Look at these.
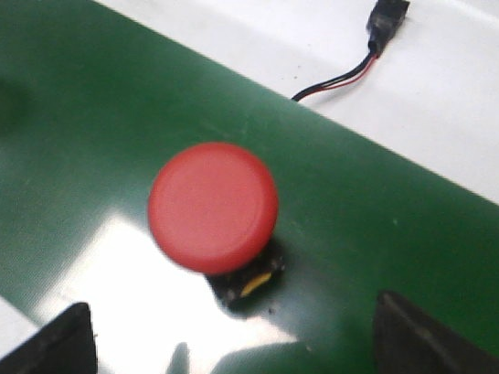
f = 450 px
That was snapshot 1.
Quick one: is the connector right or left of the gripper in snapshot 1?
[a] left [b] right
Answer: b
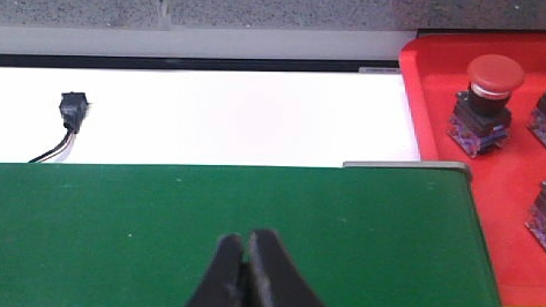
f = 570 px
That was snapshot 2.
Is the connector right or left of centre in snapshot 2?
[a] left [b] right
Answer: a
